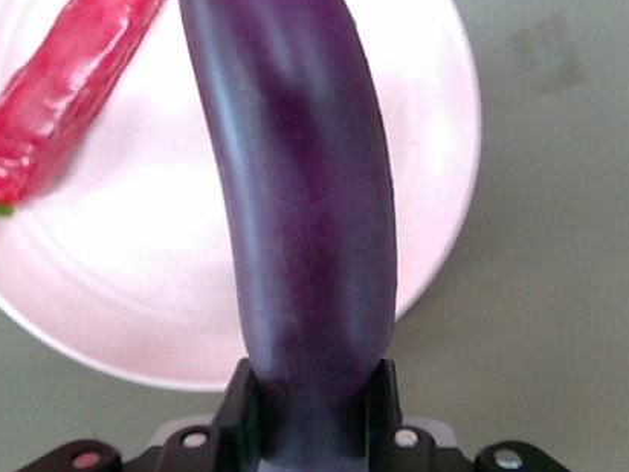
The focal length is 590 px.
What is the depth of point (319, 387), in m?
0.13
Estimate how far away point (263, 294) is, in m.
0.12
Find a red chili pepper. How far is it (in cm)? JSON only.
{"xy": [26, 136], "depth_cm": 20.3}
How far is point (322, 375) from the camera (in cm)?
12.9
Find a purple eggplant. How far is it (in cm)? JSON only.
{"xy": [274, 42], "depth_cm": 10.4}
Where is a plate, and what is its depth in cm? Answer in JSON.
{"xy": [110, 266], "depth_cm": 23.8}
